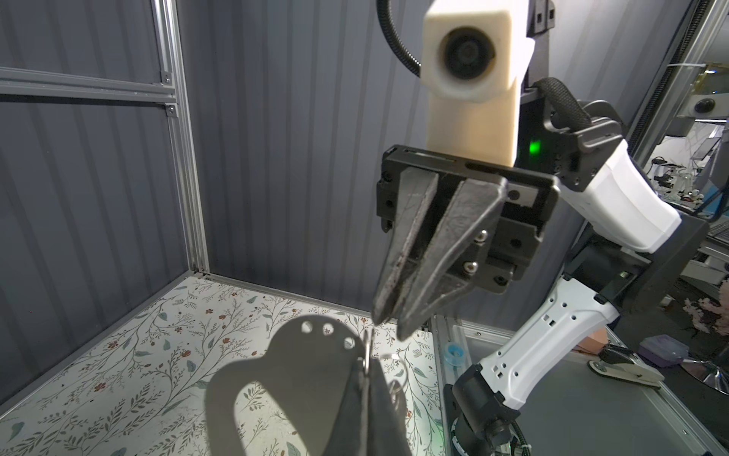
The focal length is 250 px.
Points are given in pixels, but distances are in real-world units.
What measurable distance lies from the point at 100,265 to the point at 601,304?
2.933 ft

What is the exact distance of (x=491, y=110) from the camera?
12.1 cm

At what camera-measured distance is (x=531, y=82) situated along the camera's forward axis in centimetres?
19.2

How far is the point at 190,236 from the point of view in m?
0.76

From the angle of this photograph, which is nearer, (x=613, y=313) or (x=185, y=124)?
(x=613, y=313)

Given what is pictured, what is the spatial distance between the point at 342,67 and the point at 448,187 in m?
0.52

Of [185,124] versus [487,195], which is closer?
[487,195]

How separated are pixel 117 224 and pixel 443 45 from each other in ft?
2.42

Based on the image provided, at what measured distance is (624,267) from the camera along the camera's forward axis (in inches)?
12.49

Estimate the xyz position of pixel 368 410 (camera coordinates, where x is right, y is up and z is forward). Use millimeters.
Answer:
(1, -47, 70)

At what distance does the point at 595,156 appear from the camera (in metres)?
0.21

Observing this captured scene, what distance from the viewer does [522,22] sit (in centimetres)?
8.7

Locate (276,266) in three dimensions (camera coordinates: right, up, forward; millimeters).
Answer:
(-266, -111, 775)

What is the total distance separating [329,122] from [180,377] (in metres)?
0.58

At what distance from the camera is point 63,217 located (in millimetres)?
465

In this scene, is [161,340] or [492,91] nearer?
[492,91]

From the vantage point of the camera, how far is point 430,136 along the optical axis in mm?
152

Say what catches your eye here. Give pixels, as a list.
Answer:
- key ring (368, 351)
